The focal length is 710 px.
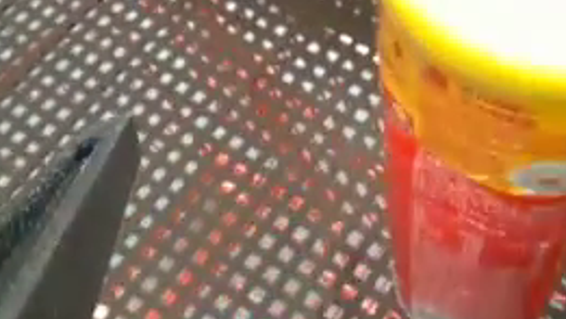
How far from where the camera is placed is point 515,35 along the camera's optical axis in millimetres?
114

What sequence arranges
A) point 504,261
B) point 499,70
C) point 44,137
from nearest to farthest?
point 499,70
point 504,261
point 44,137

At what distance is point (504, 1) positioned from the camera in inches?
4.58

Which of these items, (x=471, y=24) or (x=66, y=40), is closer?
(x=471, y=24)

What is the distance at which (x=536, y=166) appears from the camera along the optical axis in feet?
0.454

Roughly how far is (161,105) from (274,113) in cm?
6.0

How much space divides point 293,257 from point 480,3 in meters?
0.228

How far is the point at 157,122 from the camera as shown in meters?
0.376

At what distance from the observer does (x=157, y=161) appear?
0.364 m

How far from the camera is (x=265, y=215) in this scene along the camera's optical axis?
0.343 meters

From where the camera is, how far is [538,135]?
128 mm

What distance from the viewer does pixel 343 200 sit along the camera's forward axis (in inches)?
13.33

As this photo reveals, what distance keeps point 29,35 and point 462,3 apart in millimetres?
341

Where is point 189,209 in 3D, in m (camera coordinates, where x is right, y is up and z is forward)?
(-0.043, -0.025, 0.351)

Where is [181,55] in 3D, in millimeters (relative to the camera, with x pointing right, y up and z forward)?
(-52, 55, 389)

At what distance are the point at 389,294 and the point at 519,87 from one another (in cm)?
21.1

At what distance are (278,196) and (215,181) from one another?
0.033 metres

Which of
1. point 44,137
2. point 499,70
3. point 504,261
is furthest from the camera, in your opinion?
point 44,137

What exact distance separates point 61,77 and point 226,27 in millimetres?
92

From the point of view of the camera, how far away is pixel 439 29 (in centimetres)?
11.9

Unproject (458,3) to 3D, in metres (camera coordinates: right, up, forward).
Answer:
(0.030, 0.026, 0.118)

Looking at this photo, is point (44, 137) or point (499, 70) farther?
point (44, 137)
